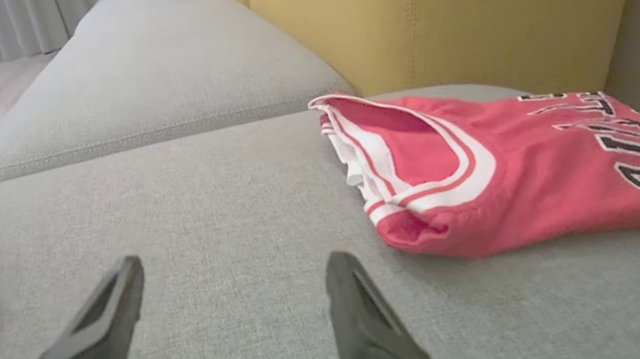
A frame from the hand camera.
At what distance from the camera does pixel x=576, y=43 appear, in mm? 665 millimeters
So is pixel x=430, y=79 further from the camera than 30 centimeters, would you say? yes
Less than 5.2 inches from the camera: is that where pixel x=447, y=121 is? no
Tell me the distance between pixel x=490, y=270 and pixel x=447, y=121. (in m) 0.123 meters
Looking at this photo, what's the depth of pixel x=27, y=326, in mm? 205 millimeters
